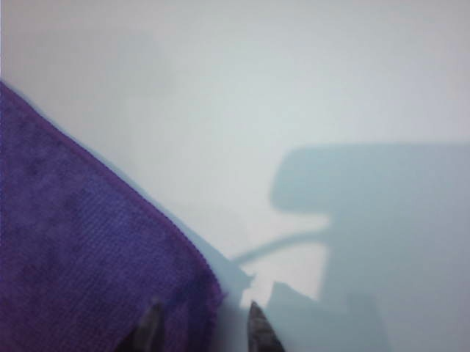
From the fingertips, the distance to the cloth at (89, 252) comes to 6.1 centimeters.
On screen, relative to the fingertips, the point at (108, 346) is lower.
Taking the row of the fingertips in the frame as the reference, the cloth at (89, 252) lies above it.
